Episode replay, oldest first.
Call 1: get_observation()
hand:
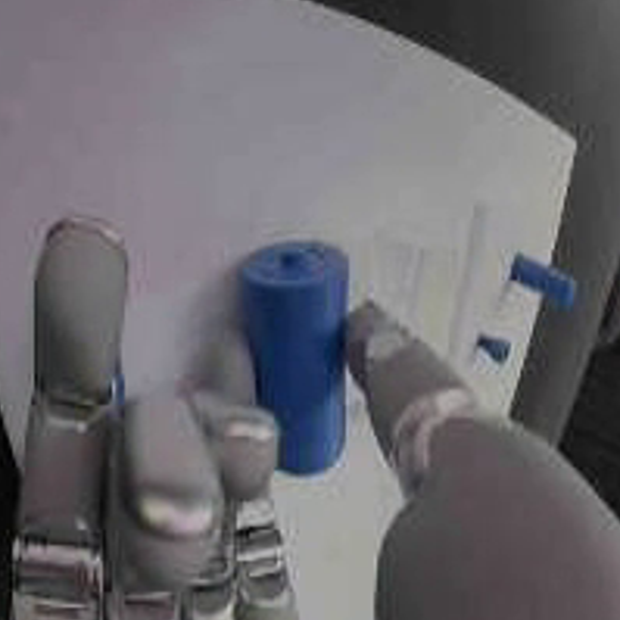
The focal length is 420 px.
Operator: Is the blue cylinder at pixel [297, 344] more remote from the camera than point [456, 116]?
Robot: no
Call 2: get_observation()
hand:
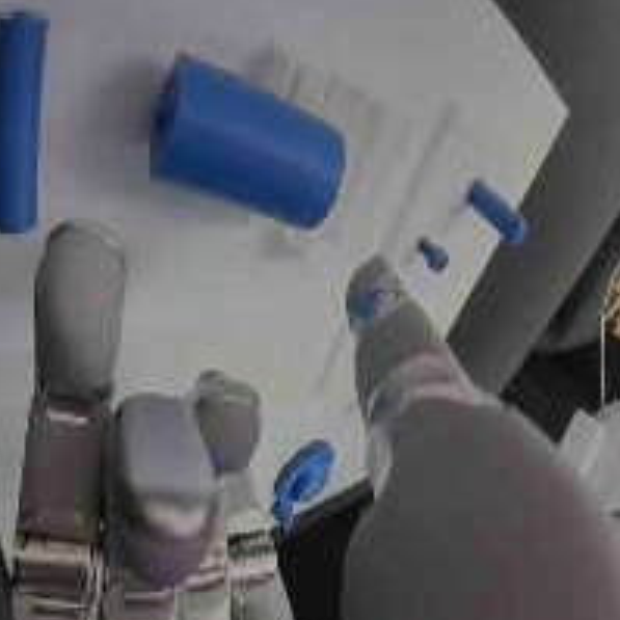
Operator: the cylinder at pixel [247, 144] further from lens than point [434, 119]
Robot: no
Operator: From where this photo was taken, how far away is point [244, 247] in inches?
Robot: ~7.4 inches
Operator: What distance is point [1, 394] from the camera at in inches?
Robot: ~5.5 inches
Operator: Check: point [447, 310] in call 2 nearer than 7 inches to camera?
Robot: no
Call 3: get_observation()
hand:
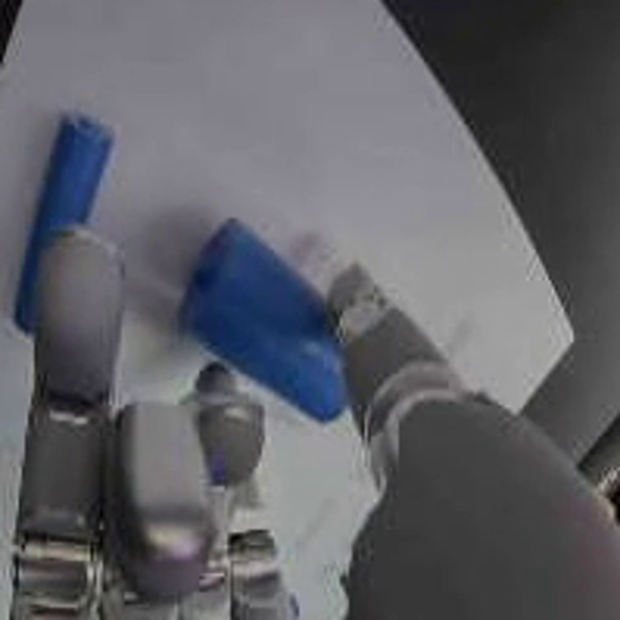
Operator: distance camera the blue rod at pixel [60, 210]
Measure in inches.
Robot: ~3.9 inches
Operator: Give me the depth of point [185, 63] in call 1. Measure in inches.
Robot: ~4.2 inches
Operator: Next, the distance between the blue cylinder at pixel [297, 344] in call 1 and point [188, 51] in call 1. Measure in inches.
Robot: ~2.9 inches
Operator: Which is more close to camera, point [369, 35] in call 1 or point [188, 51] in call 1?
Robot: point [188, 51] in call 1
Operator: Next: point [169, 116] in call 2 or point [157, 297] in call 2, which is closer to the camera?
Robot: point [169, 116] in call 2
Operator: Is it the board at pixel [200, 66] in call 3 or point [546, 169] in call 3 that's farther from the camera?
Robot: point [546, 169] in call 3
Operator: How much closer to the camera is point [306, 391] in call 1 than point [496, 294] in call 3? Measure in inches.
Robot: 3.9 inches
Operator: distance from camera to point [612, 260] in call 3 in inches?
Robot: ~11.5 inches
